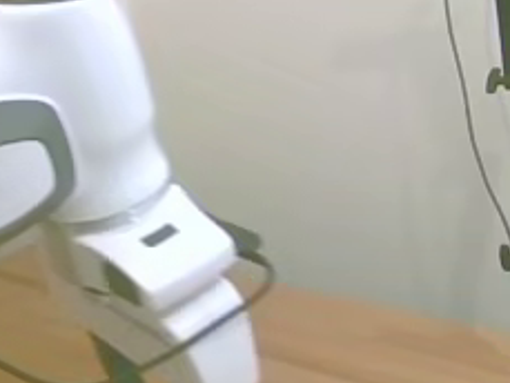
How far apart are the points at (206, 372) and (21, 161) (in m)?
0.159
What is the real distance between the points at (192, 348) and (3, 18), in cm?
20.6
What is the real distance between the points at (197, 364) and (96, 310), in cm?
12.5
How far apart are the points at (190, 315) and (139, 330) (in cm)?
7.2
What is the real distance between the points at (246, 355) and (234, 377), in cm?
1.4
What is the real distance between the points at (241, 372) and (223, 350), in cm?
2.1
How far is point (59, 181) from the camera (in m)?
0.464
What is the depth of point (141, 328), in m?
0.545
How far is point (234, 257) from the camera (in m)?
0.502
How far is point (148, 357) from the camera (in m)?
0.555
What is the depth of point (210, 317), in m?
0.491
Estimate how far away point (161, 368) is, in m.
0.545
